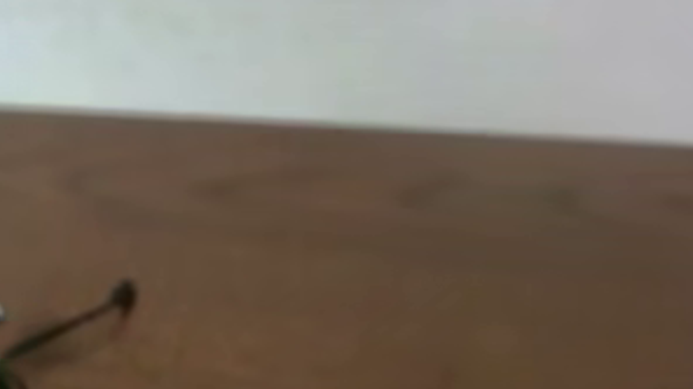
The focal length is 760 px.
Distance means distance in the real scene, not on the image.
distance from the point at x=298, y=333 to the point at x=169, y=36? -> 11.1 inches
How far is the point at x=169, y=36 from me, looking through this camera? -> The point at x=169, y=36 sits about 22.9 inches away.
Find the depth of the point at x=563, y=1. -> That's 21.8 inches.
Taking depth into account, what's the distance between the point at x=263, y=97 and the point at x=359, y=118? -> ~3.0 inches
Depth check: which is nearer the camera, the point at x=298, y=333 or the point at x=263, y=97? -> The point at x=298, y=333 is closer.
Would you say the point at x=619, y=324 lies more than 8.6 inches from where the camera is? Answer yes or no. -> yes
